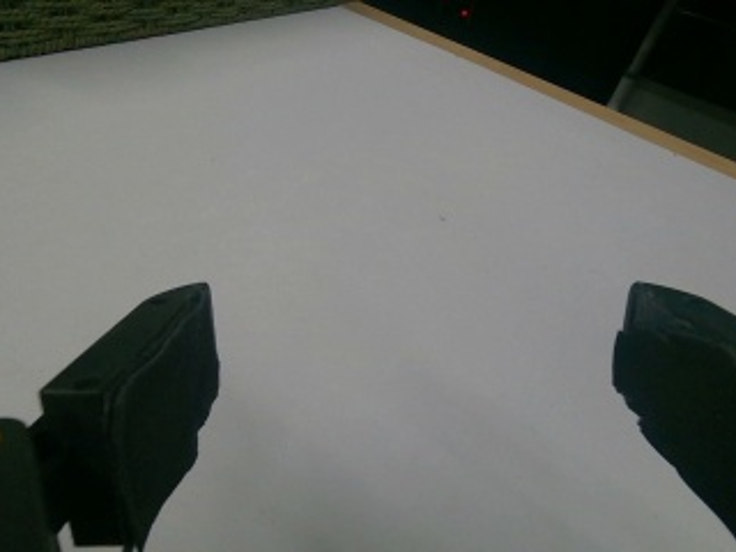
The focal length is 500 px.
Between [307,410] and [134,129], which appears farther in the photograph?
[134,129]

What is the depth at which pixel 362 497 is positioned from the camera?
0.483 ft

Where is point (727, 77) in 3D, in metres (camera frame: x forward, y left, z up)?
(1.362, -0.995, 0.550)

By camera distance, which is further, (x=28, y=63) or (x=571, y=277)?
(x=28, y=63)

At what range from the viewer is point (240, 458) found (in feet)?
0.488

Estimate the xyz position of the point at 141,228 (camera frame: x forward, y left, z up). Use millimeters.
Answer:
(211, 96, 20)

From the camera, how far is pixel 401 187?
0.894ft

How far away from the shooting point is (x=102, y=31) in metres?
0.328

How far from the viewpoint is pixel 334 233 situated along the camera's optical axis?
23.3 cm

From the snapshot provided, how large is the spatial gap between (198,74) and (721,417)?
1.106ft

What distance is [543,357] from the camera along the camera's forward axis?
20.1cm

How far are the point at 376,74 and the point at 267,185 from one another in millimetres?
177

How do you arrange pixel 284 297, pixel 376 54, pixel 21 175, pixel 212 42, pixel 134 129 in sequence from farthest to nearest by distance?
pixel 376 54 > pixel 212 42 > pixel 134 129 > pixel 21 175 > pixel 284 297

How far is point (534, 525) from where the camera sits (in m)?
0.151

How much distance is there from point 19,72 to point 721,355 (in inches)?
13.99

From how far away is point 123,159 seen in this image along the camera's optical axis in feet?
0.800

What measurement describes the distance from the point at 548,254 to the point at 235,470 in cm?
18.2

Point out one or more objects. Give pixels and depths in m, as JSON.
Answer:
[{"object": "basket", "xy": [58, 24], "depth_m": 0.307}]
